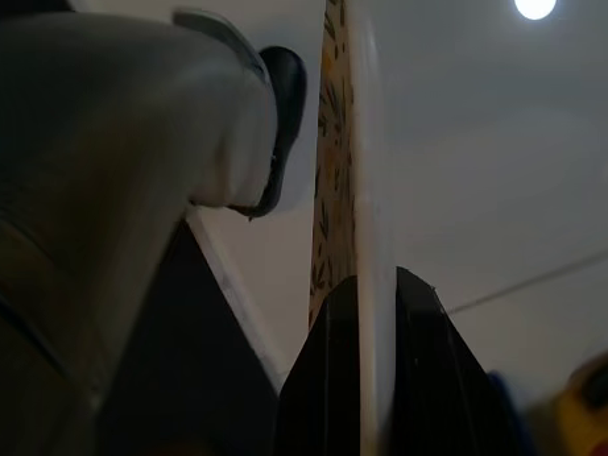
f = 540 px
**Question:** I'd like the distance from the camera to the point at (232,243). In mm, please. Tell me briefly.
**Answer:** The point at (232,243) has a depth from the camera of 665 mm.

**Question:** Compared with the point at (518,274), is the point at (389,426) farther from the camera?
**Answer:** no

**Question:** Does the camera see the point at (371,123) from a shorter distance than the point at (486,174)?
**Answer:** yes

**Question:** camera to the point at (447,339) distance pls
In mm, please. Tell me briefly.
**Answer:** The point at (447,339) sits 79 mm from the camera.

